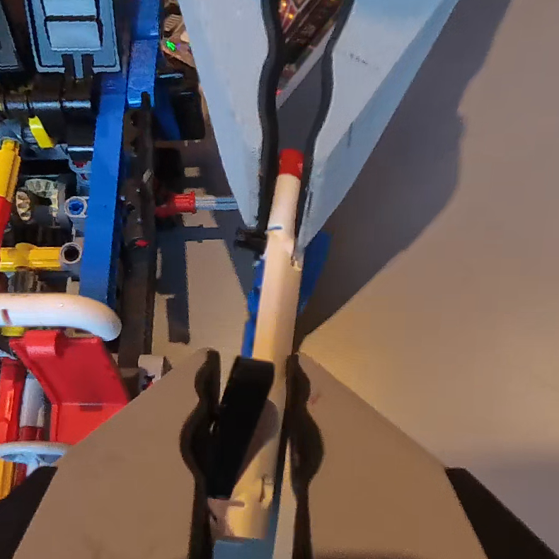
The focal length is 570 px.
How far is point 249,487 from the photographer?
129 mm

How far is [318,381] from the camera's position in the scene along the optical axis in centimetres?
11.6

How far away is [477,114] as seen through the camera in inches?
9.33

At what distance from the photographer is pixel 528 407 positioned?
0.613 ft

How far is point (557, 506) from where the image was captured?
172 mm

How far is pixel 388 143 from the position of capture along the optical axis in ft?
0.76

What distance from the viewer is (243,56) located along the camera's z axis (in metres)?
0.14

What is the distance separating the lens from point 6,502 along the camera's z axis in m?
0.08

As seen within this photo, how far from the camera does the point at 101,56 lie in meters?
0.17
